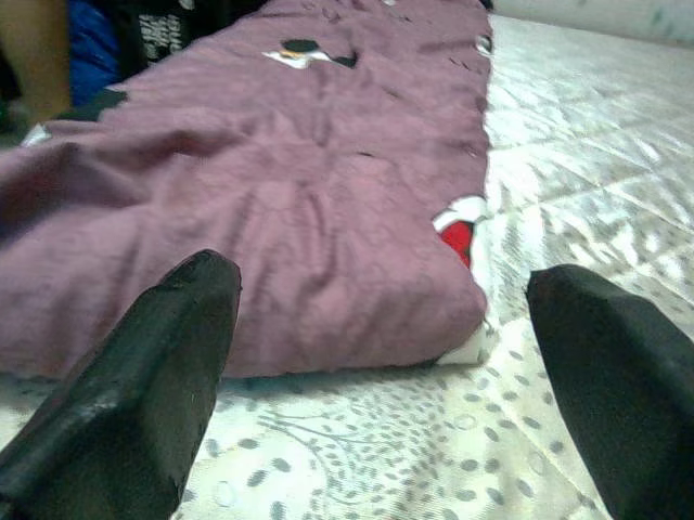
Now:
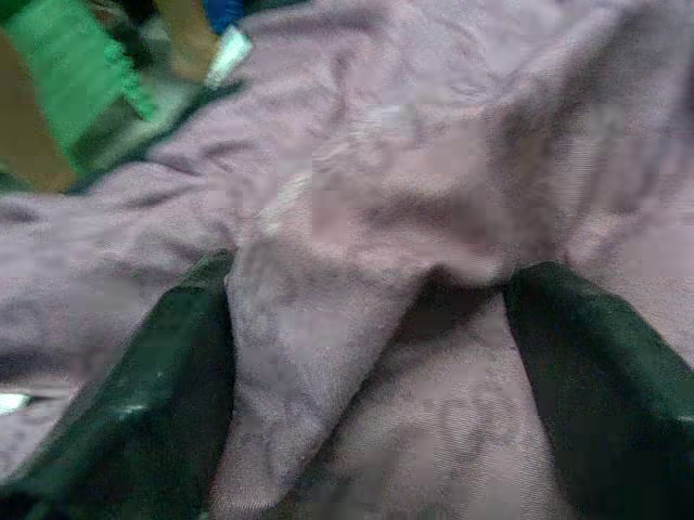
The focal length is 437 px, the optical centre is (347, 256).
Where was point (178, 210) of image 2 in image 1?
out of view
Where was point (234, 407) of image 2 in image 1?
out of view
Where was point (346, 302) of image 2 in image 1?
out of view
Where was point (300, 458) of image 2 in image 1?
out of view
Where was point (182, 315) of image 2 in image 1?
on the gripper
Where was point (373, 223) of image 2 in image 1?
out of view
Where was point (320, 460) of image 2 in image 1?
out of view
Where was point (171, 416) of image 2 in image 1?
on the gripper
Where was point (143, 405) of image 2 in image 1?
on the gripper
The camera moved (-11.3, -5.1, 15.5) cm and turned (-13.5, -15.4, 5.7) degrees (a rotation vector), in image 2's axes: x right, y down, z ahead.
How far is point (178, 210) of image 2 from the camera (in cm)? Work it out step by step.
Same point in image 1: out of view, so can't triangulate
Estimated depth ≈ 11.3 cm
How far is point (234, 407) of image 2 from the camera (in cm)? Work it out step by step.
Same point in image 1: out of view, so can't triangulate
Estimated depth ≈ 7.8 cm
